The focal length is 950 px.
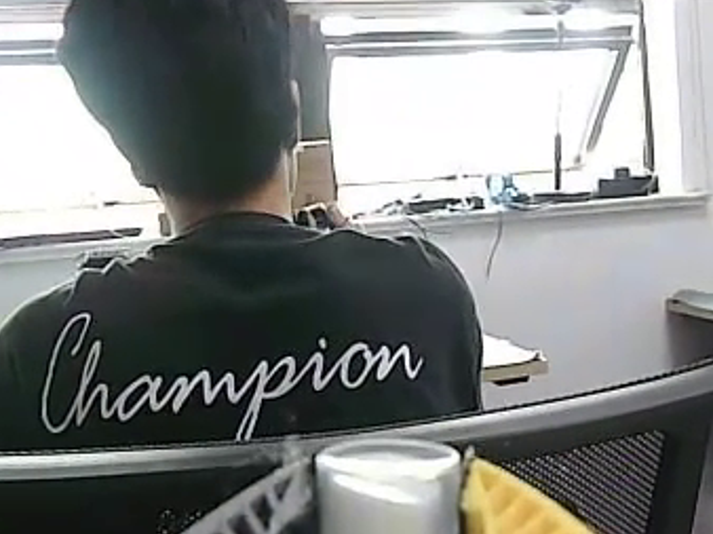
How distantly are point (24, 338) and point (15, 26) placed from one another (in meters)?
1.23

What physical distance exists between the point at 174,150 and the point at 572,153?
145.6 cm

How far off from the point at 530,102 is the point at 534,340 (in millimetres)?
521

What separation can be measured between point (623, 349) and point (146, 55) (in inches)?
58.65

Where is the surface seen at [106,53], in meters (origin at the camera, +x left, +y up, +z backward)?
(0.190, 0.163, -0.748)

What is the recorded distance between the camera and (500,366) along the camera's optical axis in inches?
58.04

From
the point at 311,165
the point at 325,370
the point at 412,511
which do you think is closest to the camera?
the point at 412,511

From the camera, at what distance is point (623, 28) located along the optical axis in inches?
81.00

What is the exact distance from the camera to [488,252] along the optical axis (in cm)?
194.5

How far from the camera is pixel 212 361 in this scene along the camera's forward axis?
2.345 ft

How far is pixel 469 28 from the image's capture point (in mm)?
2002

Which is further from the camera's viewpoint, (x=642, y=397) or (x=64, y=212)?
(x=64, y=212)

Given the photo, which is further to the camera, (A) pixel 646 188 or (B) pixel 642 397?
(A) pixel 646 188

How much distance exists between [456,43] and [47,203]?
0.89 m

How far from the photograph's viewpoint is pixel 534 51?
2045 mm

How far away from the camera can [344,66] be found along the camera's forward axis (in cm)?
198.4

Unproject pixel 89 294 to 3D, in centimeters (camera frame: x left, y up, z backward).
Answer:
(20.5, -2.1, -75.1)

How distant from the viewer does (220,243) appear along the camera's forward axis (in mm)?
765

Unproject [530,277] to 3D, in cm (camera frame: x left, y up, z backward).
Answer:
(-36.3, -2.2, -196.1)

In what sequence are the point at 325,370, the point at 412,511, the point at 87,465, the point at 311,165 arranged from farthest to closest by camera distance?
the point at 311,165, the point at 325,370, the point at 87,465, the point at 412,511

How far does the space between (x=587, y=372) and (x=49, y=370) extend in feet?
4.78

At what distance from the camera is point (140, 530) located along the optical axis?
45.3cm

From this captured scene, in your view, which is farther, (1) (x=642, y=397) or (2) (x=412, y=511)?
(1) (x=642, y=397)
